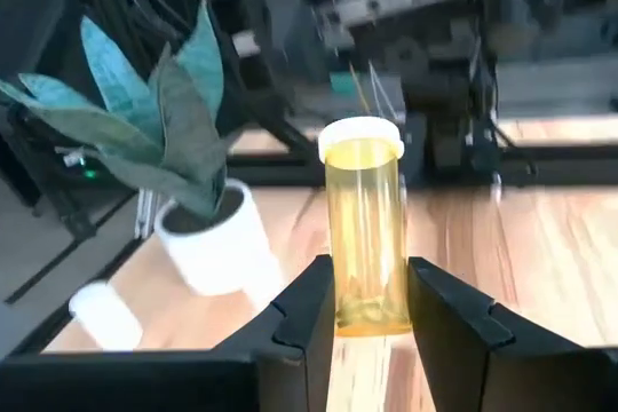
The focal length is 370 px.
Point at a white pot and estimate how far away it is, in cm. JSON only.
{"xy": [226, 262], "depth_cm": 34.5}
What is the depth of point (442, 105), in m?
0.390
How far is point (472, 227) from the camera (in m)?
0.385
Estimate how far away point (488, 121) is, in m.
0.445
